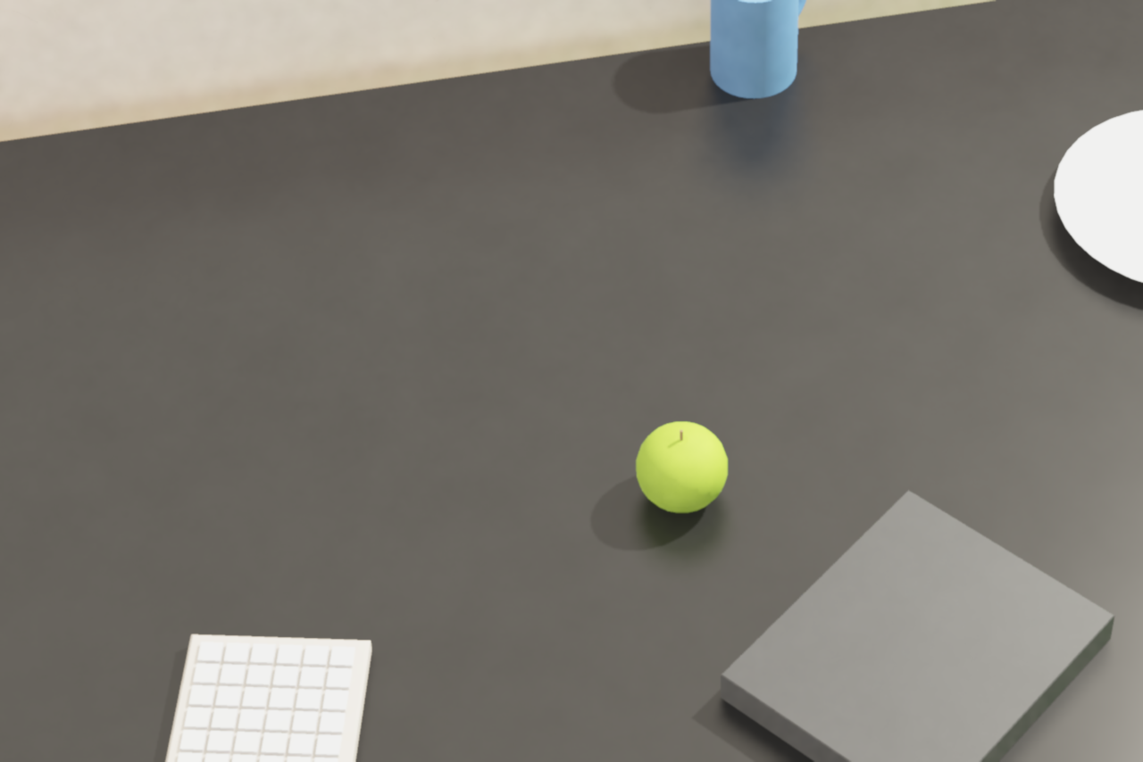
Which is closer to where the photo was taken from, the box seen at (917, 648) or point (760, 97)?
Answer: the box seen at (917, 648)
Say whether point (524, 190) sits closer to the lens than point (1043, 591) does. (Y/N)
Answer: N
What's the depth of point (679, 451) in this frame?
Answer: 1.99 m
Can you tell how far point (265, 240) is from the camera?
Answer: 2.24 m
At what distance from the camera does point (593, 609) appear?
Answer: 1.98 m
Find the distance between point (171, 654) and the camera.
Answer: 1.96 m
